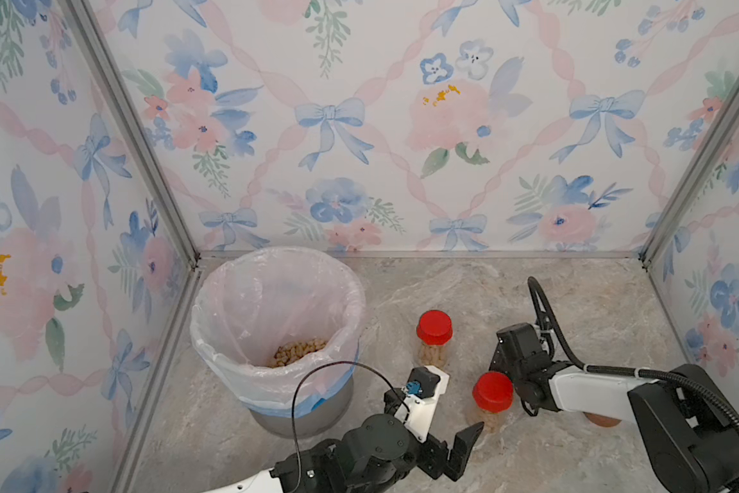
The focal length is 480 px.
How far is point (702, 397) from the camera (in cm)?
52.7
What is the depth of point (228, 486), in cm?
51.2
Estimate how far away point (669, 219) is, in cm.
115.3
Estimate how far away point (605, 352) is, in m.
1.049
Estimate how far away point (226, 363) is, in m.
0.705
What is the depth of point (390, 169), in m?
1.080
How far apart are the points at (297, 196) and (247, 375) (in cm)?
56.8
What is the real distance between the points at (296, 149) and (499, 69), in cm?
44.7
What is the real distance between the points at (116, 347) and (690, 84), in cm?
122.9
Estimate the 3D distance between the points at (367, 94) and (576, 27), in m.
0.396
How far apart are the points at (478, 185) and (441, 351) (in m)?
0.398
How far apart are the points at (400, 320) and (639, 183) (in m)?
0.636
